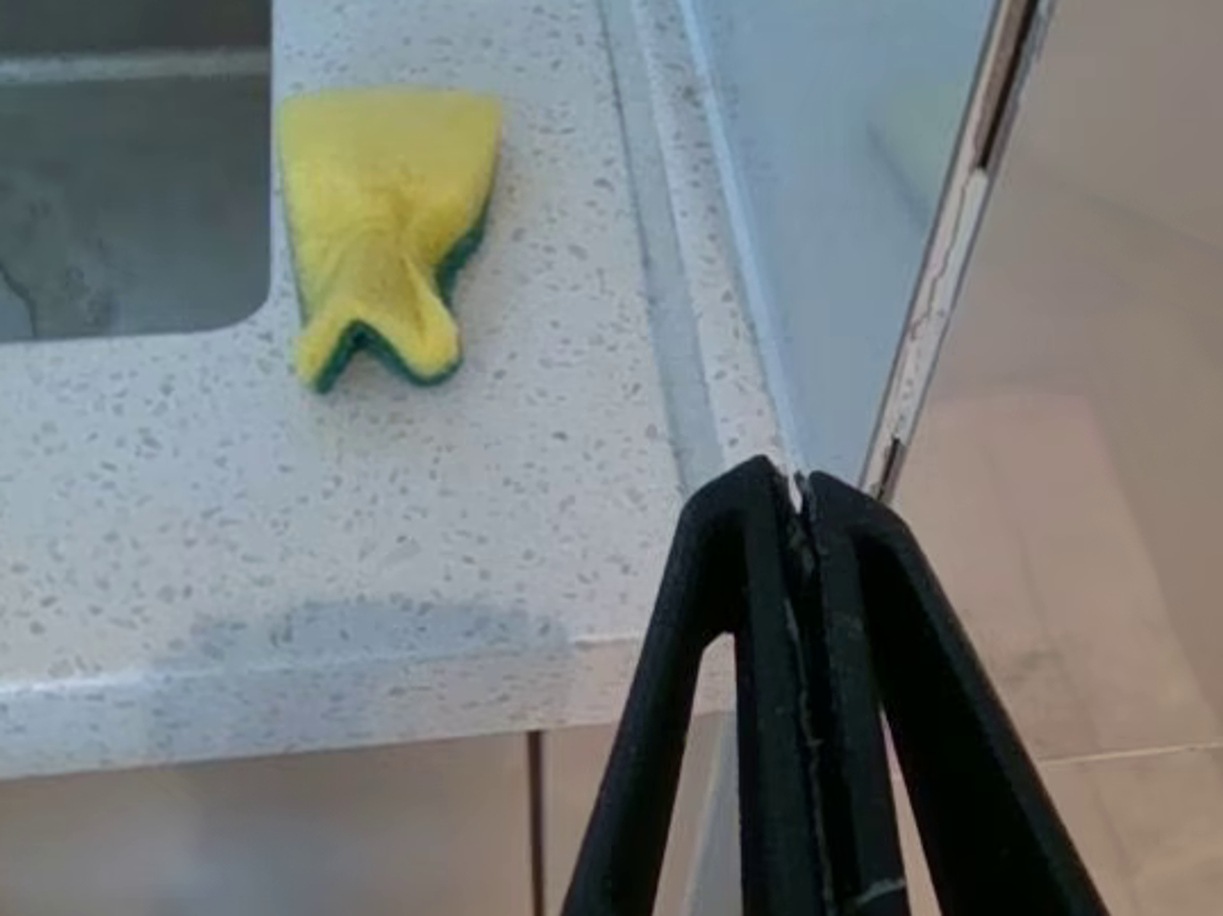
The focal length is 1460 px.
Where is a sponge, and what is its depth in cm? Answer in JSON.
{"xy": [380, 148], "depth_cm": 38.6}
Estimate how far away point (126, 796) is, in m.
0.369
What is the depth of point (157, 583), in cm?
33.1
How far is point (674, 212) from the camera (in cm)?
36.6
